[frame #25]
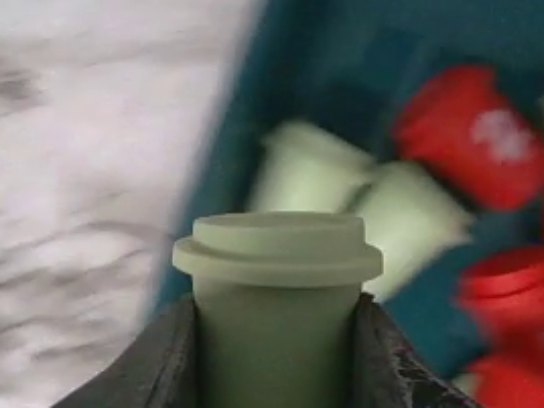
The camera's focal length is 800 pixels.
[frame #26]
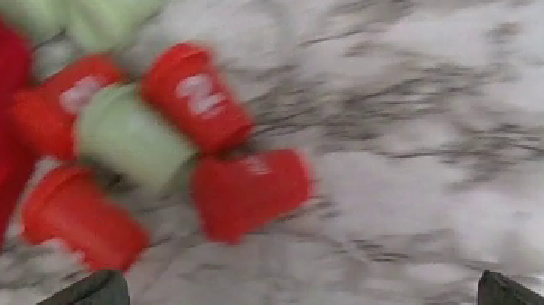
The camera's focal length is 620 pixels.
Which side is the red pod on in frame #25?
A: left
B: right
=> B: right
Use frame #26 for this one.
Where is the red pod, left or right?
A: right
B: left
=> B: left
